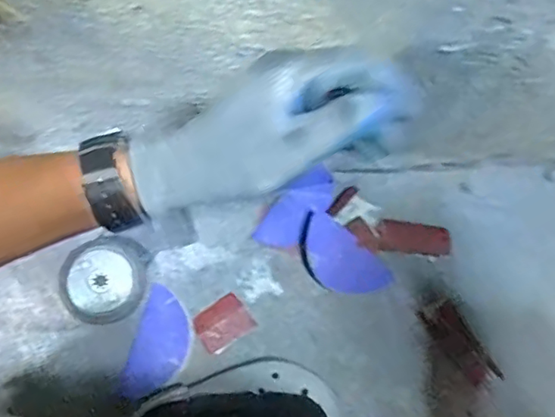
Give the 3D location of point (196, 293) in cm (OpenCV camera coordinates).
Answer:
(-10.9, 11.3, 75.4)

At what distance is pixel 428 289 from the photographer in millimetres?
770

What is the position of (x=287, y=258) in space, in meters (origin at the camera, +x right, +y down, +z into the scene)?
(0.013, 0.067, 0.771)

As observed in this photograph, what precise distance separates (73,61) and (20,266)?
0.34 metres

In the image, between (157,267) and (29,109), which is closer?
(29,109)

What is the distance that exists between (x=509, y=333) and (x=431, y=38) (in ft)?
1.47

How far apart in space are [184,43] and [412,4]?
0.629ft

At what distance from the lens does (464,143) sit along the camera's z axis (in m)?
0.74

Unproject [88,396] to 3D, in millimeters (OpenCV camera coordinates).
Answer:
(-237, 236, 697)

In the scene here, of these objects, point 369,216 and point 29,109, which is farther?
point 369,216

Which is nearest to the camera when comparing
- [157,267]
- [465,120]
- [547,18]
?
[547,18]

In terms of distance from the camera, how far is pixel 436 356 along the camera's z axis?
743 mm

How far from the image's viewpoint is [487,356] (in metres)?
0.74

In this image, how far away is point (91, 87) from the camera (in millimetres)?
536

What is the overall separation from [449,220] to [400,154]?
128mm

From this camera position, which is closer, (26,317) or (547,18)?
(547,18)

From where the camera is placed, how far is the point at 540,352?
0.76 m

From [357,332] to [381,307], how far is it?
0.05 meters

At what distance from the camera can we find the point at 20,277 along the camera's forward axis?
72.2 centimetres

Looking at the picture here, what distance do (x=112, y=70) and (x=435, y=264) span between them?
19.52 inches

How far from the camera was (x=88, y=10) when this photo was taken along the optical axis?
43.4cm

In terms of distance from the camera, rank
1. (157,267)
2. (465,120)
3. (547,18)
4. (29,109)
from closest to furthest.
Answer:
(547,18)
(29,109)
(465,120)
(157,267)

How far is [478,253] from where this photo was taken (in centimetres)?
80.3
